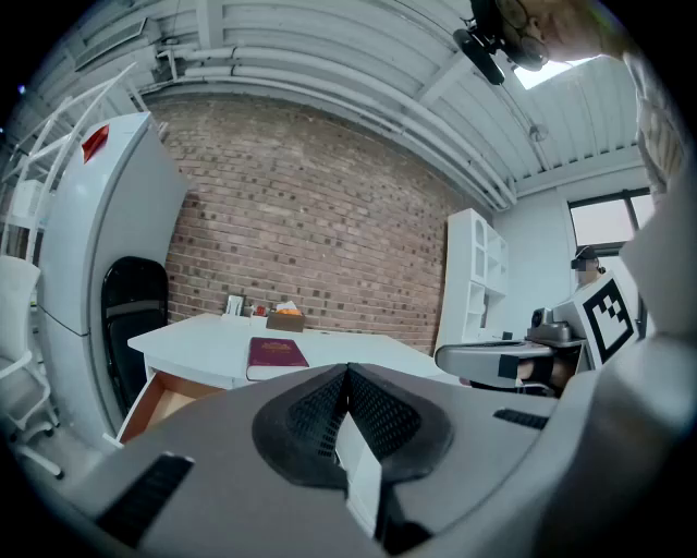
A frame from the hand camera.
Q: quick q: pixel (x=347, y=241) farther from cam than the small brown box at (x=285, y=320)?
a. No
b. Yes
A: b
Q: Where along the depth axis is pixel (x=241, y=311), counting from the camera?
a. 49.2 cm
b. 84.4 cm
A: b
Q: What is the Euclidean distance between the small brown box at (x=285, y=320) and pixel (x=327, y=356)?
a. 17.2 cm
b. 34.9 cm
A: b
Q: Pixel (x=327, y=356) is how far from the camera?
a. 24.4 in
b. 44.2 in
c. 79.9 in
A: a
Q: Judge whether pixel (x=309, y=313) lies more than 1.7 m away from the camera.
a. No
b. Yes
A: a
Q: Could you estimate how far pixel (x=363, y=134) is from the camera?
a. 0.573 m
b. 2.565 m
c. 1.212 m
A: c
